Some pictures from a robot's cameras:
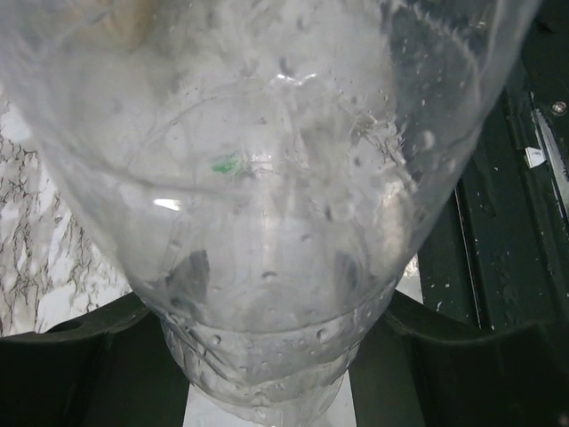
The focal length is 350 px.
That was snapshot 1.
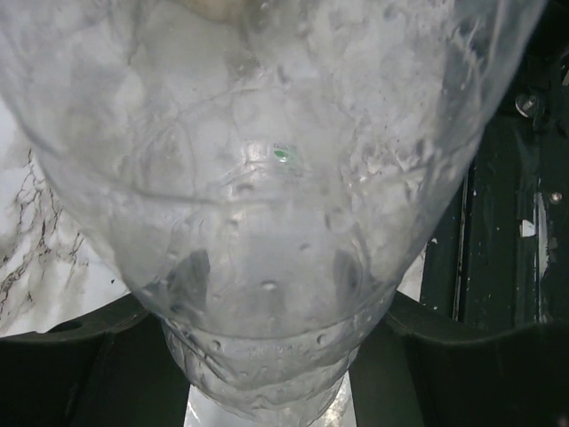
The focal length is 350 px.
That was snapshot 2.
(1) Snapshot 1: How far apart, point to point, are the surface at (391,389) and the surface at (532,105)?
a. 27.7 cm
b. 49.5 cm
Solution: a.
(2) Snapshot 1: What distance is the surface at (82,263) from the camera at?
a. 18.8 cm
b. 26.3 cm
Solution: b.
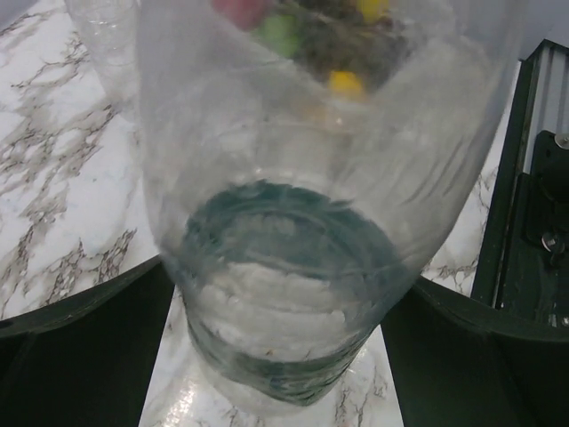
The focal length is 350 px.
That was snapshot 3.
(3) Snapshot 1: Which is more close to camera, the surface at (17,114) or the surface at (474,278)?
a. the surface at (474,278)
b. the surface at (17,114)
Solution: a.
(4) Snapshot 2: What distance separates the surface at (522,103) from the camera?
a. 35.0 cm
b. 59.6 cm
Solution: a.
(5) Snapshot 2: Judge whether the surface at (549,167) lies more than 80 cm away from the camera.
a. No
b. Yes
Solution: a.
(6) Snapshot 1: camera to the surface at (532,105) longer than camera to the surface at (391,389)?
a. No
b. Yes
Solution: b.
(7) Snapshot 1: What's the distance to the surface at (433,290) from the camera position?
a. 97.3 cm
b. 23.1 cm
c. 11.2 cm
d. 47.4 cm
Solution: b.
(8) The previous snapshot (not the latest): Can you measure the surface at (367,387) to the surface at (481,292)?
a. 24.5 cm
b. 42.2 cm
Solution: a.
